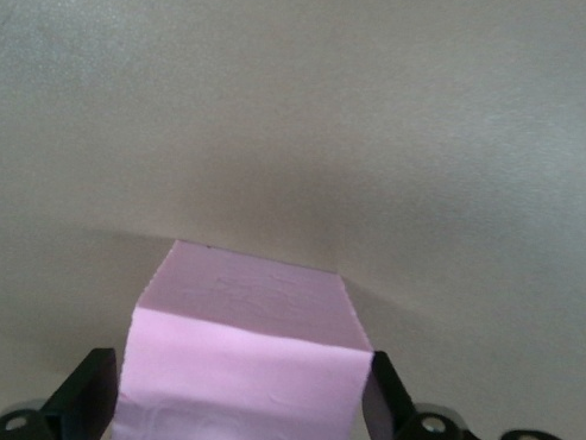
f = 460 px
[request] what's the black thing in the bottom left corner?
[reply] a gripper finger
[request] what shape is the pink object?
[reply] boxy, like a block
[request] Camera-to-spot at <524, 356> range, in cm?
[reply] 19.1
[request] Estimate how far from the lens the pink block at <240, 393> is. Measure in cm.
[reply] 11.8
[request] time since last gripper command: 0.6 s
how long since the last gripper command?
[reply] 0.6 s
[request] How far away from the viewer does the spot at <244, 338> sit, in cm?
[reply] 11.5
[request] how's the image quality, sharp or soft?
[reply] It's a bit soft and grainy, with dim, uneven lighting.
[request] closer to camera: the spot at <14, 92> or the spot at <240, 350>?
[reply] spot at <240, 350>
